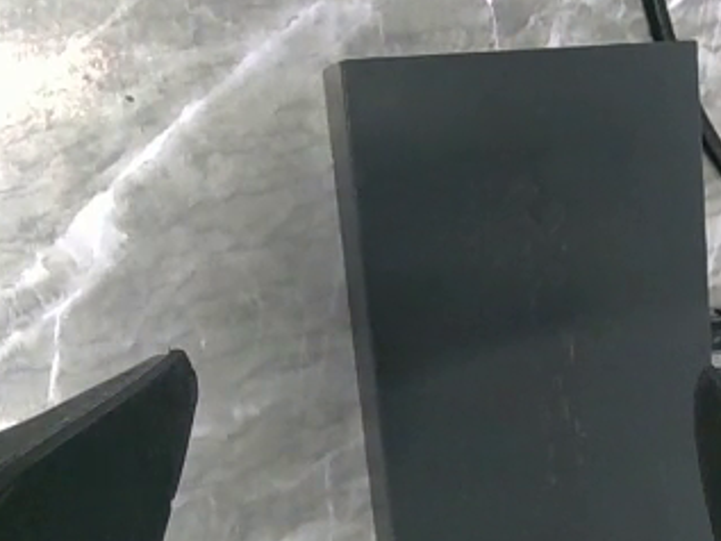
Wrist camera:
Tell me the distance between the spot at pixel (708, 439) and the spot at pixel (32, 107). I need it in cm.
17.4
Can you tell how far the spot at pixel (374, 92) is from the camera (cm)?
21.7
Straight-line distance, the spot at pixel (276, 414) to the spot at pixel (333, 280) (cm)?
4.0
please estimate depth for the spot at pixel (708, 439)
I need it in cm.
13.5
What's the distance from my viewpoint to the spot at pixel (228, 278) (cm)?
24.1
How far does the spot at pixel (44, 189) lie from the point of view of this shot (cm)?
22.9
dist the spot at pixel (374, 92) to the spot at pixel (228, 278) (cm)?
6.4
